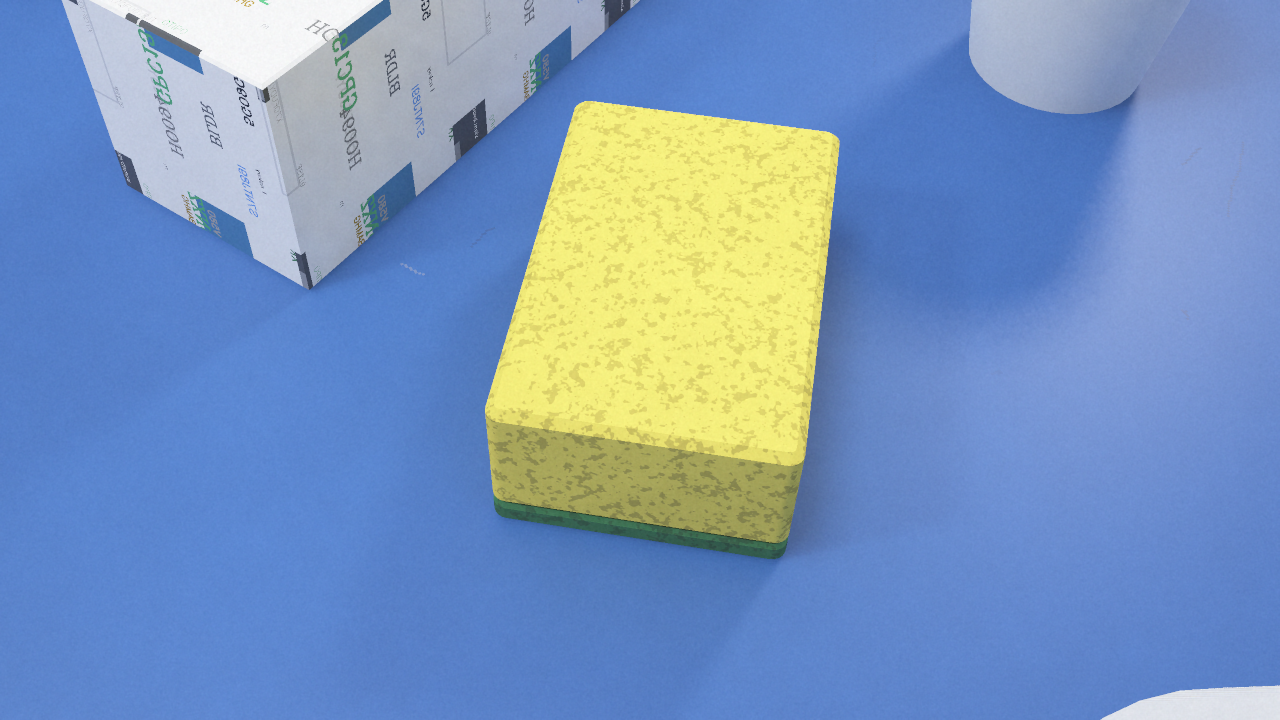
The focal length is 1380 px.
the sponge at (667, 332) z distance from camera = 31 centimeters
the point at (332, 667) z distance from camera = 30 centimeters
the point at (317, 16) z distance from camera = 33 centimeters
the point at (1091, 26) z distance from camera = 39 centimeters
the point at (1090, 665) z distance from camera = 30 centimeters
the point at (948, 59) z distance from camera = 43 centimeters
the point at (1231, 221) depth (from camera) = 39 centimeters
